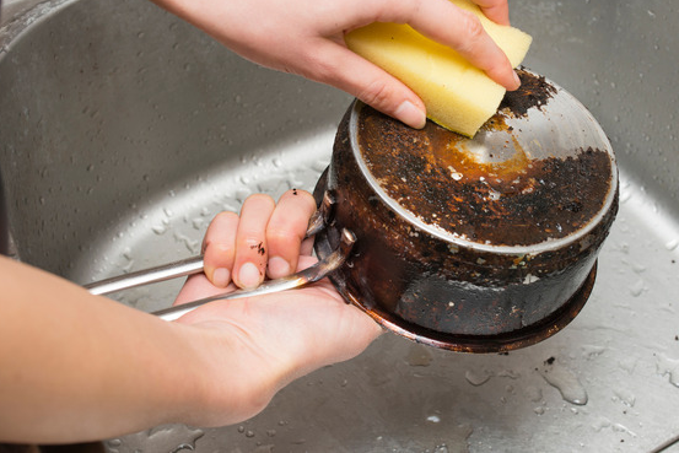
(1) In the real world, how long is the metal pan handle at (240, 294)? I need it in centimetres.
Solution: 15.0 centimeters
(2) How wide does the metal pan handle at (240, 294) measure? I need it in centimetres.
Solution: 3.0 centimeters
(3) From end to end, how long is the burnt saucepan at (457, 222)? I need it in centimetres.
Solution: 28.8 centimeters
